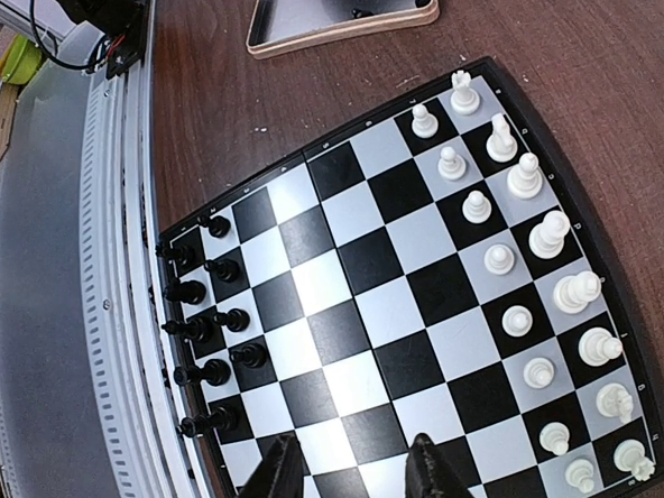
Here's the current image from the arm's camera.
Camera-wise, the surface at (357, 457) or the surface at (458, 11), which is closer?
the surface at (357, 457)
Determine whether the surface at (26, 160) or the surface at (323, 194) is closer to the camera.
the surface at (323, 194)
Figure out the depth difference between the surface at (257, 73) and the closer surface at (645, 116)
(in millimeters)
~129 millimeters
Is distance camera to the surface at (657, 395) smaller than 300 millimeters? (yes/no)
yes
